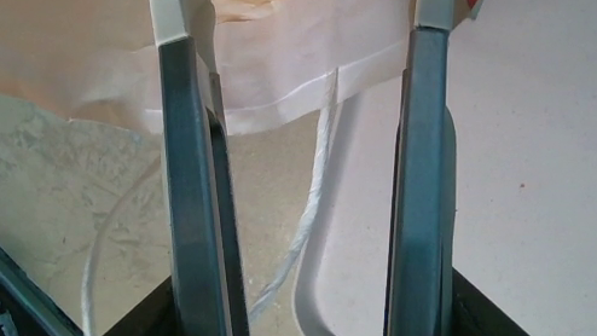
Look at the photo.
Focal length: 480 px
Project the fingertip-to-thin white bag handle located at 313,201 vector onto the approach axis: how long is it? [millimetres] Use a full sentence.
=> The approach depth from the fingertips to the thin white bag handle located at 313,201 is about 144 mm.
